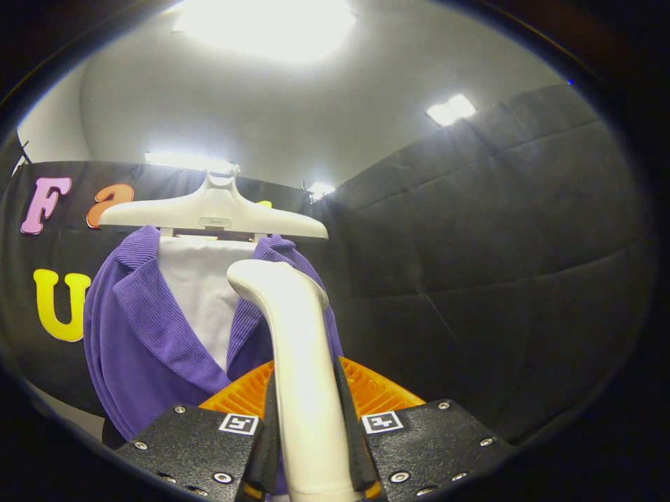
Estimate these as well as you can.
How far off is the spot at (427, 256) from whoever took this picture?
Depth: 62.0 centimeters.

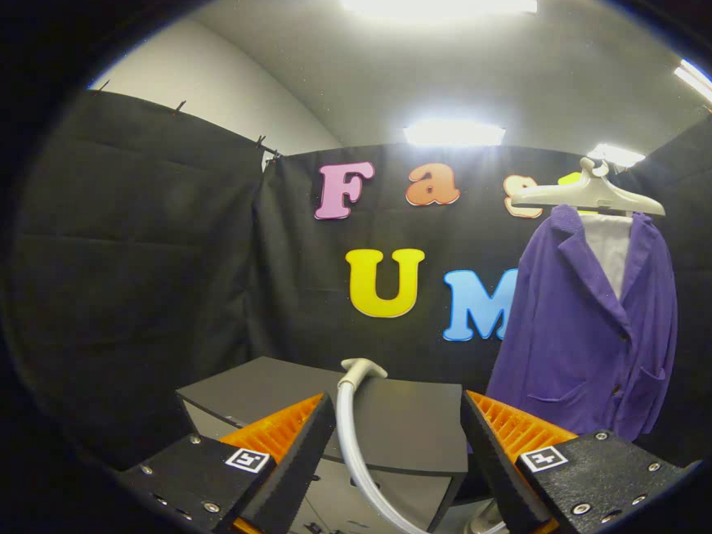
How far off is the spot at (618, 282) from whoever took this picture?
Depth: 29.9 centimeters.

